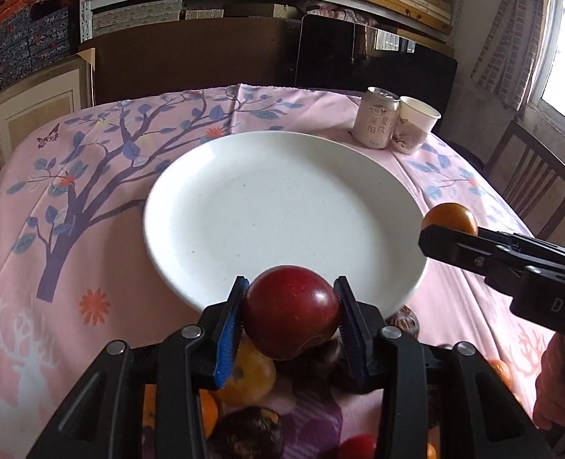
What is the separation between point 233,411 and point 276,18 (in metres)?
1.203

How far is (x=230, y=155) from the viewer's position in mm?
287

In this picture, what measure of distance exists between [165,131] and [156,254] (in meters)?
0.262

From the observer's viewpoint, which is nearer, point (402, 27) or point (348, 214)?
point (348, 214)

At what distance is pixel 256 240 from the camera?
22.2cm

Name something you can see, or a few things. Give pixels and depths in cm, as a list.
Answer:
- red plum (291, 316): 8.8 cm

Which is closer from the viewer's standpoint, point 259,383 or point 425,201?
point 259,383

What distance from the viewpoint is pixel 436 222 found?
0.129 m

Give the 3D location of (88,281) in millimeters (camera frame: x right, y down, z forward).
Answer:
(-168, 47, 174)

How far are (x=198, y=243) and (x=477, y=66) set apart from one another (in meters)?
1.606

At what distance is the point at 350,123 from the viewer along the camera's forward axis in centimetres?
43.0

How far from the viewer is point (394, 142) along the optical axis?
0.386 metres

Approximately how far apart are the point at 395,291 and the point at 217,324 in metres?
0.138

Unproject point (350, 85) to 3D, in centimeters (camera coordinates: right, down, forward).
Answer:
(30.2, -64.6, 100.3)

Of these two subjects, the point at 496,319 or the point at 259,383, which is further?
the point at 496,319

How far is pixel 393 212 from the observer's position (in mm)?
253

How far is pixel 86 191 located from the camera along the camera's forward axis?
24.2 centimetres

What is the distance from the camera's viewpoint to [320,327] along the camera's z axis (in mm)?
91
